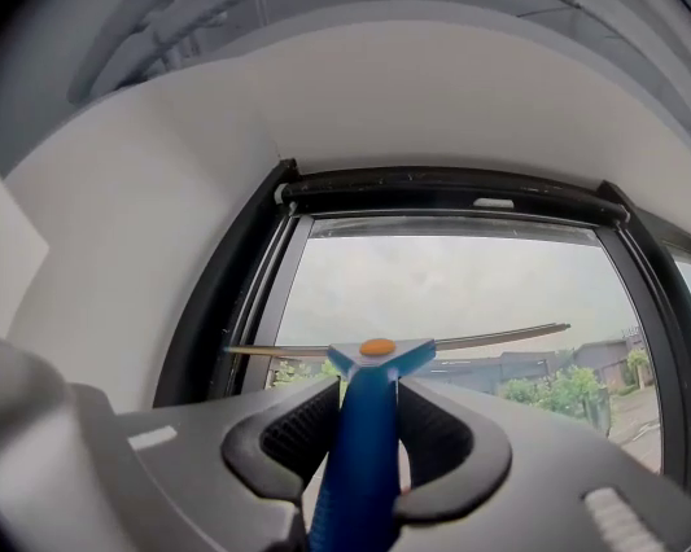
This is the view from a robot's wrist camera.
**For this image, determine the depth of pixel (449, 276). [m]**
about 0.335 m

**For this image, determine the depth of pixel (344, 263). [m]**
about 0.399 m

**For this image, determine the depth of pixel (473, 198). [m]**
about 0.286 m

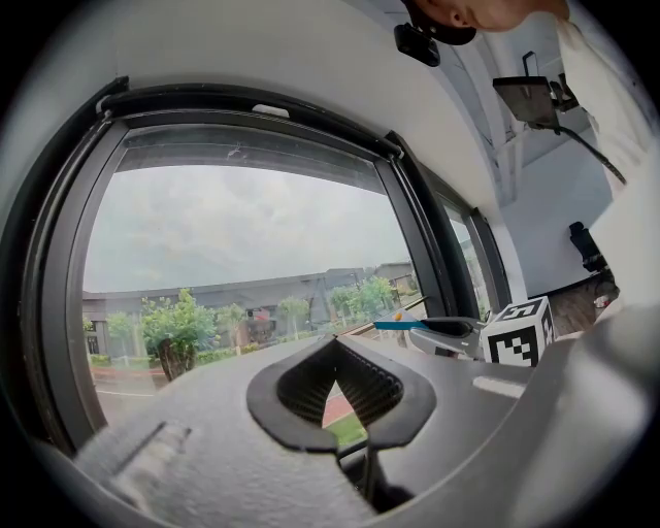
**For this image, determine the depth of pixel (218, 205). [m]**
about 0.249 m

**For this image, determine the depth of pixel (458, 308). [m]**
about 0.344 m

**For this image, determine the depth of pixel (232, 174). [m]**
about 0.272 m

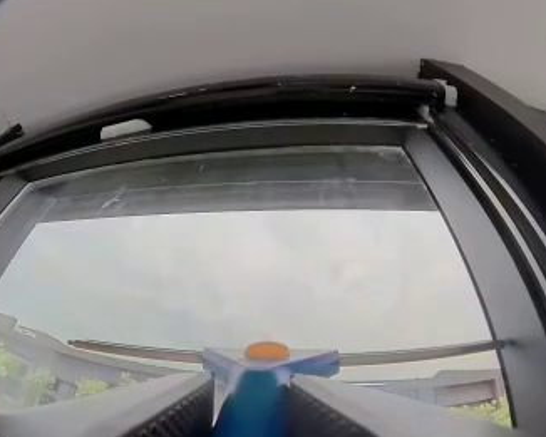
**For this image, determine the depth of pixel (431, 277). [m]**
about 0.228 m

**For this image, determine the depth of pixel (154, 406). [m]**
about 0.058 m

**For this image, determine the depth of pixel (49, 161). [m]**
about 0.333 m

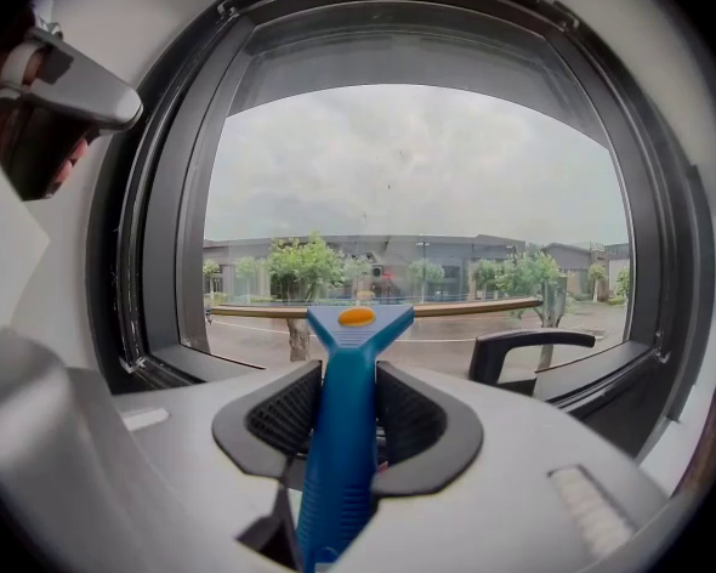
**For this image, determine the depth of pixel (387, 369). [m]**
about 0.091 m

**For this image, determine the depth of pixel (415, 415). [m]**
about 0.067 m

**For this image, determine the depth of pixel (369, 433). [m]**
about 0.078 m

